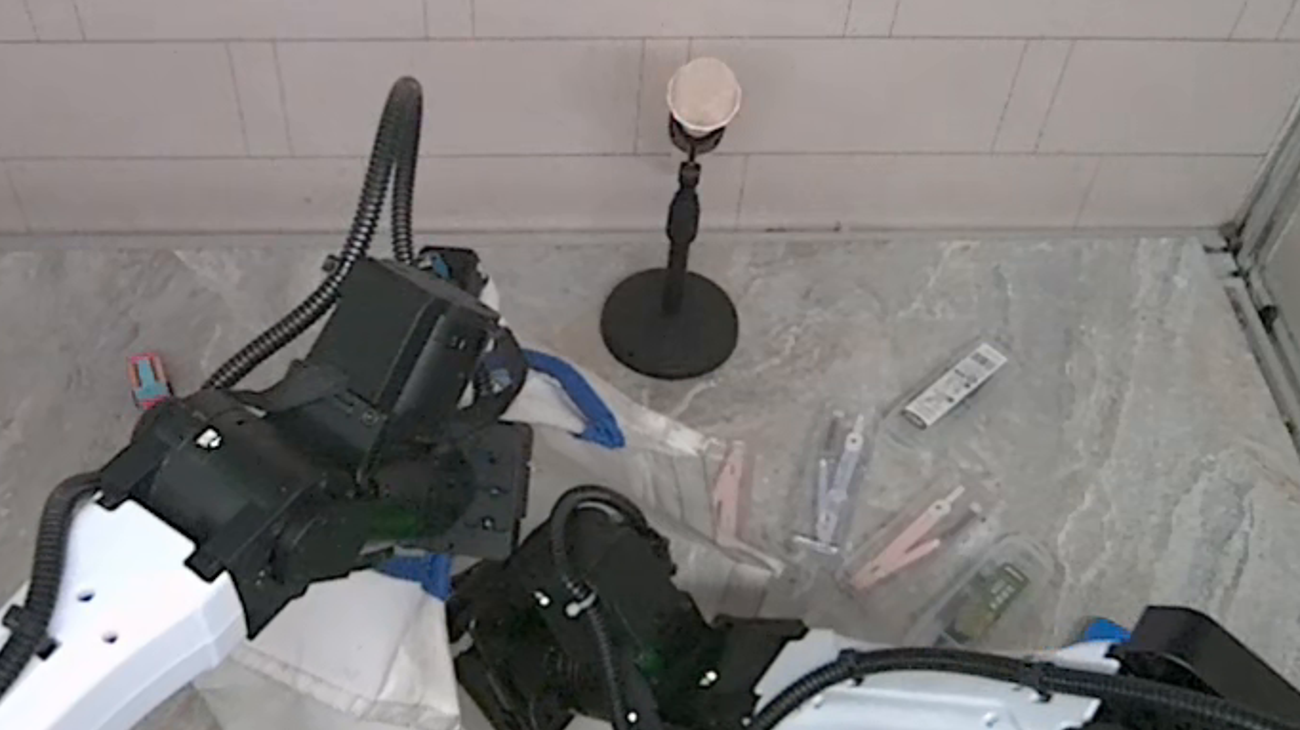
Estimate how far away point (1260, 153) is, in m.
1.198
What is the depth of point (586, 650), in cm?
68.5
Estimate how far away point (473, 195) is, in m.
1.235
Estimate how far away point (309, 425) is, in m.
0.560
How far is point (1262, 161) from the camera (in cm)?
120.0
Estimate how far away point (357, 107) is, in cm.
116.1
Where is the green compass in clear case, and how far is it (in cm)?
(990, 601), 98.1 cm
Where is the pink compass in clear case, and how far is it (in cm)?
(902, 549), 101.6 cm
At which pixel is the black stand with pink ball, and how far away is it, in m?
(675, 319), 1.152 m
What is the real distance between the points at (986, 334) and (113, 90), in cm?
74.4
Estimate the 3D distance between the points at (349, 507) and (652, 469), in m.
0.371
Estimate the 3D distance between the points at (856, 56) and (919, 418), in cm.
29.2
